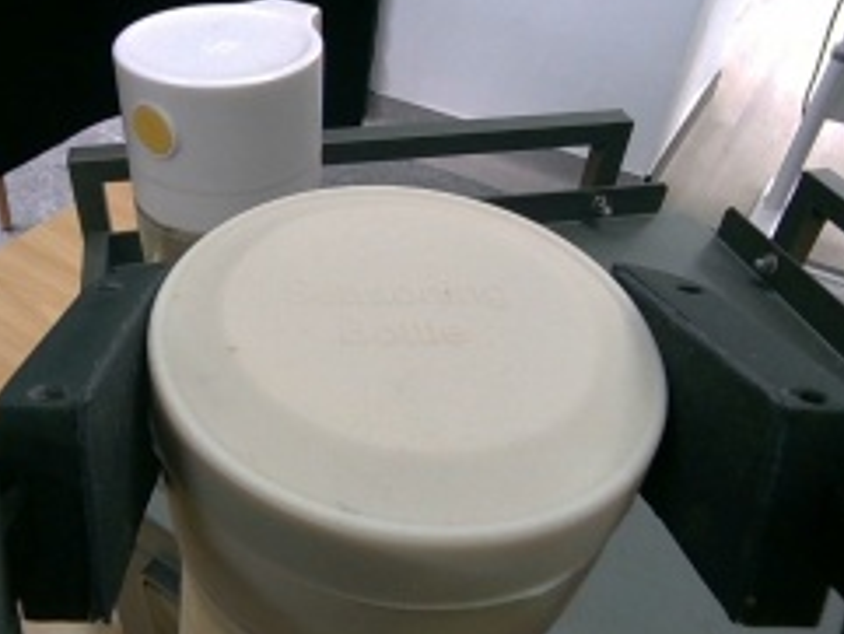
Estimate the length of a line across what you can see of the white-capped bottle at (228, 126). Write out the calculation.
True span: about 5.1 cm
Endpoints: (127, 140), (318, 115)
Span in pixels = sqrt((318 - 127)^2 + (140 - 115)^2) = 193 px
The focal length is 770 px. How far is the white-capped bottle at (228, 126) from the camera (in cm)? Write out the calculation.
Depth = focal length * true span / span in pixels = 770 * 5.1 / 193 = 20.3 cm
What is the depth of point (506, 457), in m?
0.064
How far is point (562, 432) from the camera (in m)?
0.066
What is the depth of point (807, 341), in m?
0.296
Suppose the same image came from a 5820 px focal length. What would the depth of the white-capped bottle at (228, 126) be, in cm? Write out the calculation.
Depth = focal length * true span / span in pixels = 5820 * 5.1 / 193 = 153.8 cm
